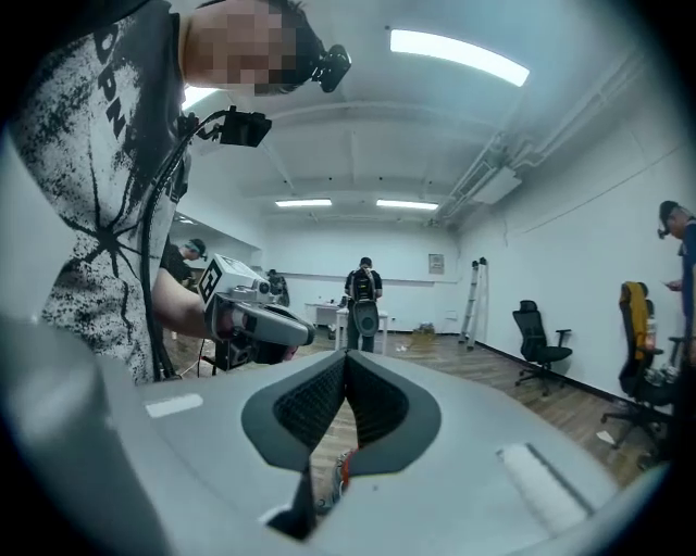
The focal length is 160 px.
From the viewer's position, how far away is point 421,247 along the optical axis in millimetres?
4844

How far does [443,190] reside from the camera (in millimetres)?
3339

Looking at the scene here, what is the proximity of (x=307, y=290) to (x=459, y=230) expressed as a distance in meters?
5.29

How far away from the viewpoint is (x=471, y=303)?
383.7 centimetres

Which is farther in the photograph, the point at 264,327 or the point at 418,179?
the point at 418,179

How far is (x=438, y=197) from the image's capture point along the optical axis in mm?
3589

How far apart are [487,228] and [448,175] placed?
5.730ft

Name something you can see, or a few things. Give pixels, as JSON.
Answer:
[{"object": "red vacuum", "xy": [343, 468]}]

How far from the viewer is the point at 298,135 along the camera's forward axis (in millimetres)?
2317

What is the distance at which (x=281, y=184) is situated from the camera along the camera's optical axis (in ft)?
11.91

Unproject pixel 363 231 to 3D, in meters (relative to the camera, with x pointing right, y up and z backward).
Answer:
(0.431, 1.287, -5.038)

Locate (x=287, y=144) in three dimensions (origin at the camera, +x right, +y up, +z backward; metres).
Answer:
(-1.163, 2.397, -2.514)

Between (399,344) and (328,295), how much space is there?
7.975ft

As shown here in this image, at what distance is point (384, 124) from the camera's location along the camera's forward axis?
204.1cm

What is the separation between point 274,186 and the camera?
3711 millimetres

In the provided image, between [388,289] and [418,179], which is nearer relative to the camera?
[418,179]

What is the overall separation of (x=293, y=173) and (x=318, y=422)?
414.9 cm

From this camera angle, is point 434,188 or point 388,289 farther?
point 388,289
